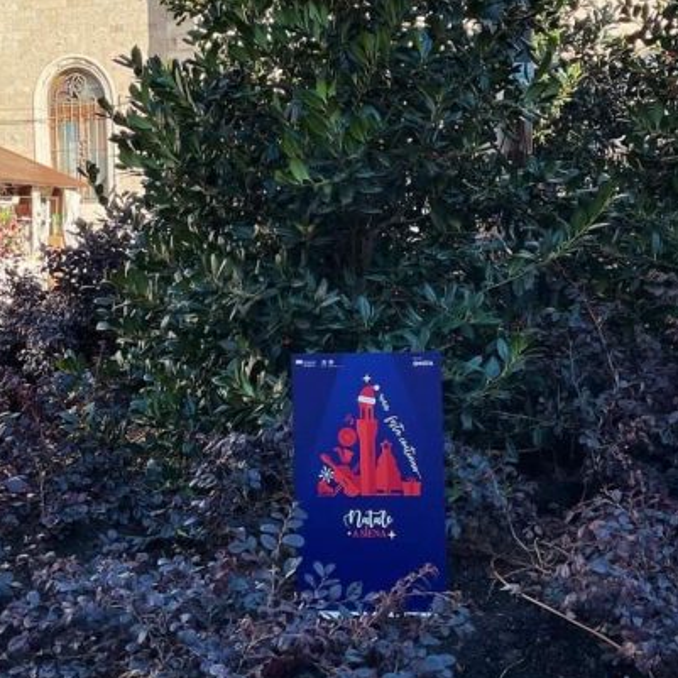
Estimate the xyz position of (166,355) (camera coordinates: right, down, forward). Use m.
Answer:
(-0.69, 0.07, 4.72)

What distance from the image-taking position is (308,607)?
338 cm

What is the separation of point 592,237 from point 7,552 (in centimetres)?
248

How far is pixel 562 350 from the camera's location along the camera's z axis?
4.73 m

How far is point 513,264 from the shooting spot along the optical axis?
4.44 metres

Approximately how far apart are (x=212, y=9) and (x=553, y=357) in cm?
195

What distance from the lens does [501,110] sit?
4.60 meters

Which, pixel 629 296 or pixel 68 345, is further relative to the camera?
pixel 68 345

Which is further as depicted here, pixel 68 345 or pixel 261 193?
pixel 68 345

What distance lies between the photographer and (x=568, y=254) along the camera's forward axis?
4.66 metres

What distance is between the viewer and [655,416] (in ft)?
14.2

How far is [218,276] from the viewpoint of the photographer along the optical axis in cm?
434

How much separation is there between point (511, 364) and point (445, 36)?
4.35ft

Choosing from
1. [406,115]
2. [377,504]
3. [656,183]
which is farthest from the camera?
[656,183]

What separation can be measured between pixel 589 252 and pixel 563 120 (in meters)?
1.21

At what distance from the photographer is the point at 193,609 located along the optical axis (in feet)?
11.0

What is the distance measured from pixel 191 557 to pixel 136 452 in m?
1.05

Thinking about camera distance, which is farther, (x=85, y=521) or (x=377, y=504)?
(x=85, y=521)

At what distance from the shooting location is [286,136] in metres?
4.14

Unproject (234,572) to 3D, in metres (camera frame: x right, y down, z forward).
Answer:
(-0.32, 0.71, 3.57)

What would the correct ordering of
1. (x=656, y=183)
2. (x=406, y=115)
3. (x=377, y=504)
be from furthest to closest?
1. (x=656, y=183)
2. (x=406, y=115)
3. (x=377, y=504)

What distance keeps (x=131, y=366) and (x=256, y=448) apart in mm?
1130

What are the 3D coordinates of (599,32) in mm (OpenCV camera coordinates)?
(1415, -1661, 6454)
